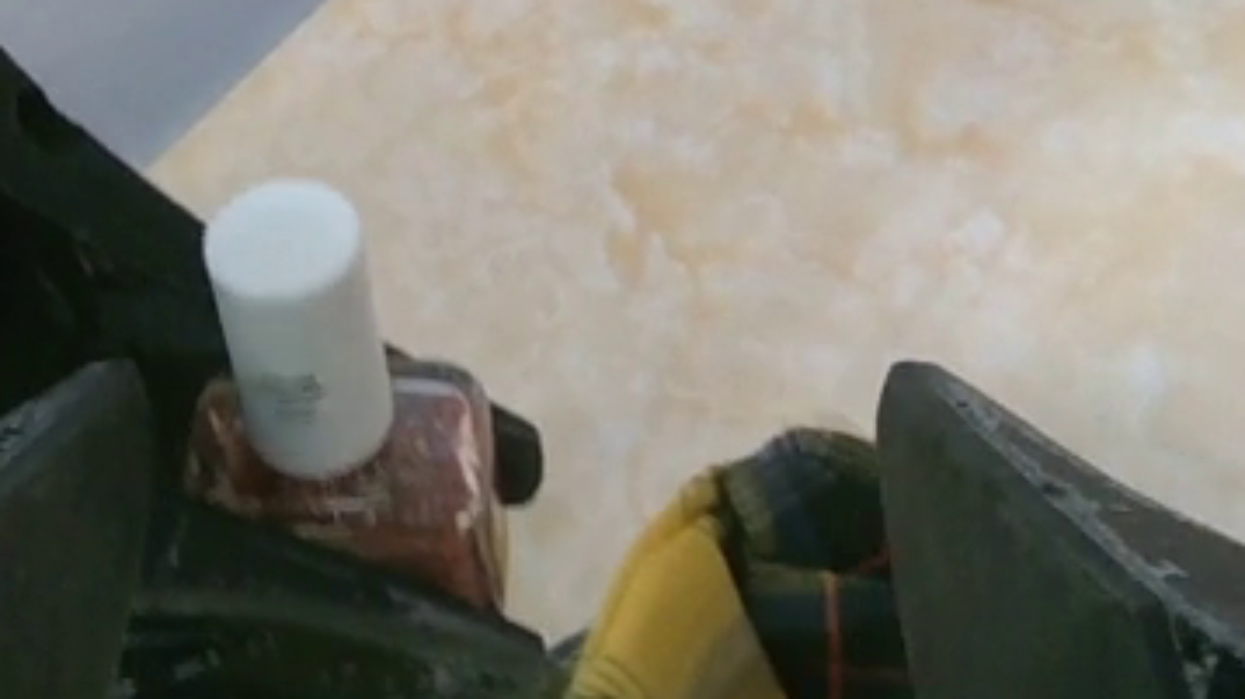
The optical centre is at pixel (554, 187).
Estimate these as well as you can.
Question: Could you estimate the x, y, z coordinates of the bottle relative to the camera? I'd like them in millimetres, and the axes are x right, y down, z forward.
Answer: [-22, 25, 159]

